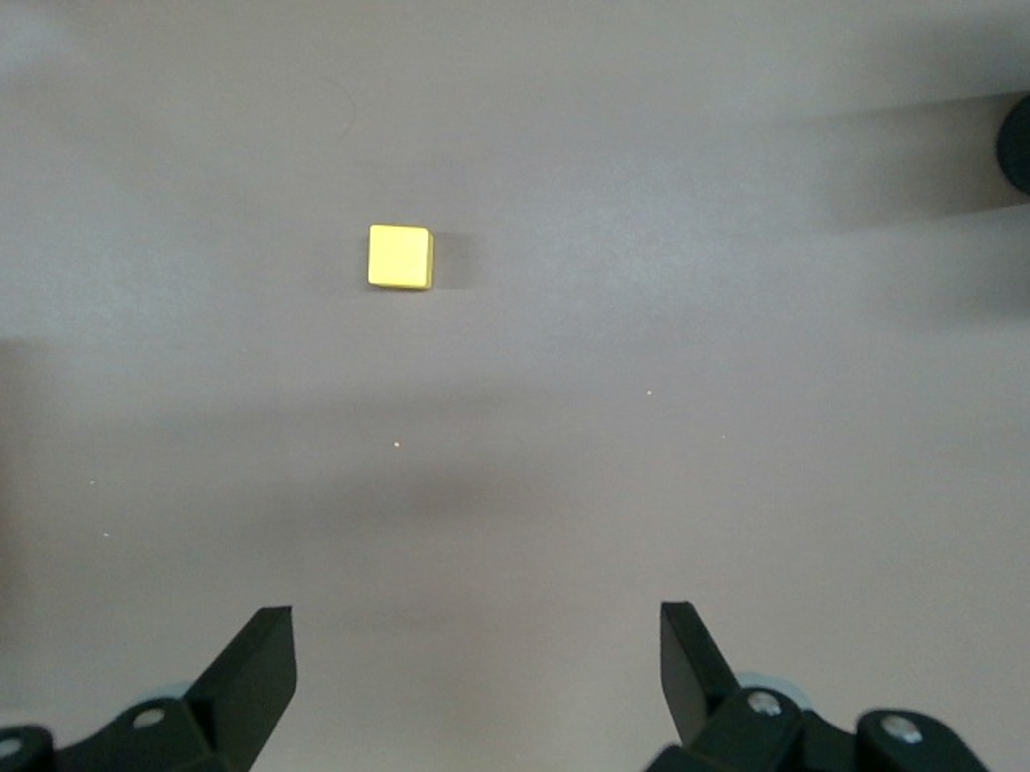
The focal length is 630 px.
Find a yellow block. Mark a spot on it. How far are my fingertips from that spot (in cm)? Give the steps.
Where the fingertips would meet: at (478, 615), depth ≈ 16.4 cm
Yellow block: at (398, 248), depth ≈ 53.0 cm
Ahead = object depth − fingertip depth = 53.0 − 16.4 = 36.6 cm
Right of the fingertips ≈ -9.2 cm
Down from the fingertips ≈ -17.9 cm
Distance = √(ahead² + right² + down²) = √(36.6² + (-9.2)² + (-17.9)²) = 41.8 cm
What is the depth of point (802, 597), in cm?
60.7
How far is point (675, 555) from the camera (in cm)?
60.7
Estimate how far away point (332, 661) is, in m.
0.63
